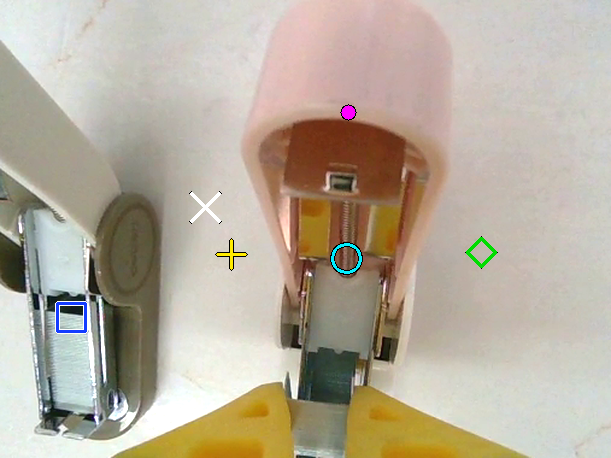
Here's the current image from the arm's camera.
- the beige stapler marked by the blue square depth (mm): 106
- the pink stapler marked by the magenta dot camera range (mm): 47
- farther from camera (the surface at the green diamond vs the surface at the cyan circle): surface at the green diamond
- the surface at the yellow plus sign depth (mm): 119
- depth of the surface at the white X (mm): 118
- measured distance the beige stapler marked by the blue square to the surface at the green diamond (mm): 95
